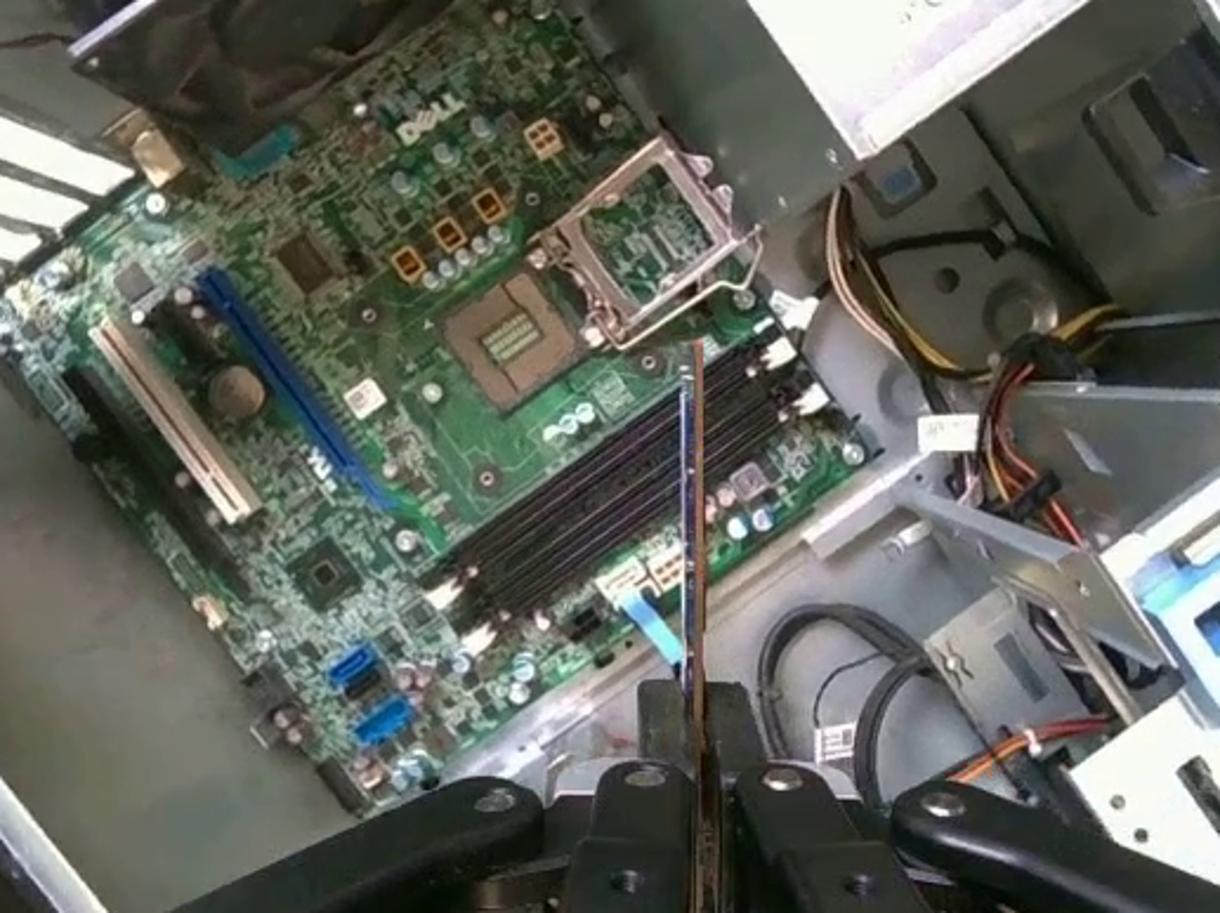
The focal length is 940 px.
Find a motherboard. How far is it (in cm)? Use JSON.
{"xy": [362, 371], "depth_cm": 34.7}
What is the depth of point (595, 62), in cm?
34.3
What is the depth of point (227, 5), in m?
0.23
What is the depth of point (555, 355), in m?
0.35
